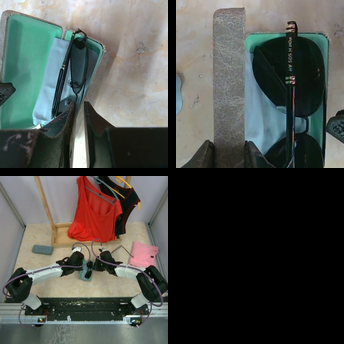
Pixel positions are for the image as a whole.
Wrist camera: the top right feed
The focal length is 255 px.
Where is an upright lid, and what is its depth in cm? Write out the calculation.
Location: (229, 75)
Endpoints: (214, 139), (244, 139)
Size in pixels = 244 - 214 = 30 px
Real size ≈ 1.6 cm
Depth = focal length × real size / size in pixels = 255 × 1.6 / 30 = 13.6 cm
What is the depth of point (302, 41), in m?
0.184
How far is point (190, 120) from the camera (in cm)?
20.9
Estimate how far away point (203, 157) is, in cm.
11.5
